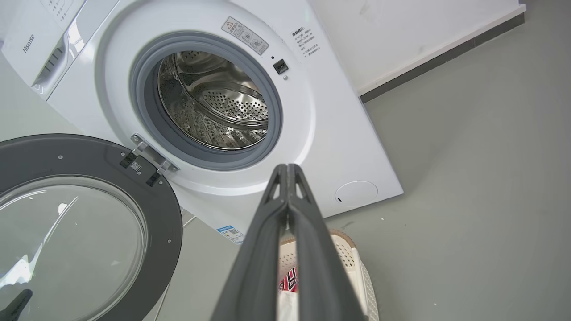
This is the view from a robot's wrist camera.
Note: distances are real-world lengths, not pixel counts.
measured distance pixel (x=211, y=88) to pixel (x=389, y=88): 30.6 inches.
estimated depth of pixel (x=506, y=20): 31.1 inches.
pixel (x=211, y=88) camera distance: 33.8 inches.
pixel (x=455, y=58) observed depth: 35.0 inches.
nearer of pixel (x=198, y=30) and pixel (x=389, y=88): Pixel (x=198, y=30).
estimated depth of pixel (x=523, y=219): 17.0 inches.
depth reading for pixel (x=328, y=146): 20.0 inches.
